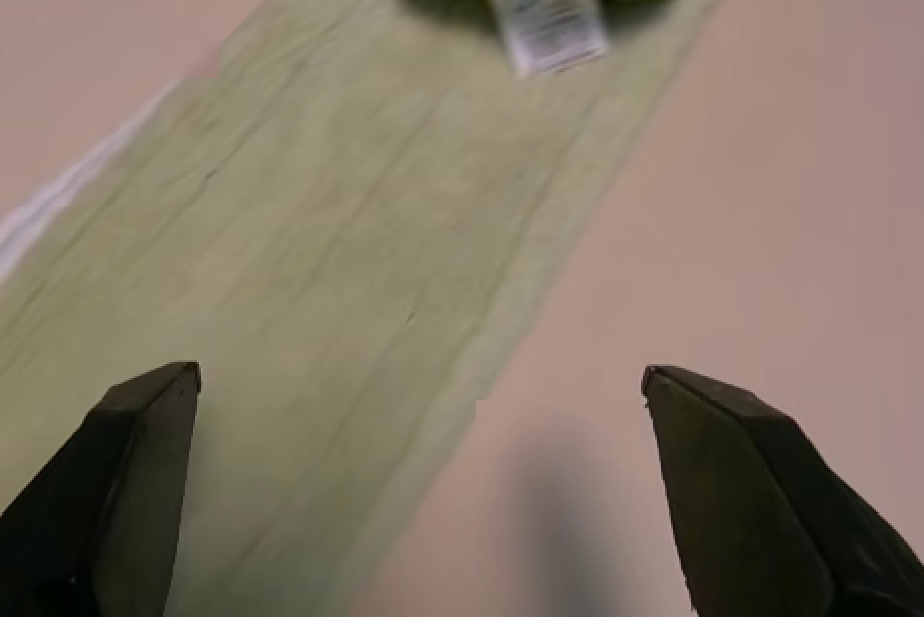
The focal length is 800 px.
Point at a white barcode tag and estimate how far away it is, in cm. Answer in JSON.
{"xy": [551, 31], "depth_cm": 21.0}
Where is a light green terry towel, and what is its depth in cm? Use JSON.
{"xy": [340, 222], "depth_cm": 18.3}
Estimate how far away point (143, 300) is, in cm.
17.3
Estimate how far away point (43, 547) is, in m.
0.08
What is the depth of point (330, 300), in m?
0.17
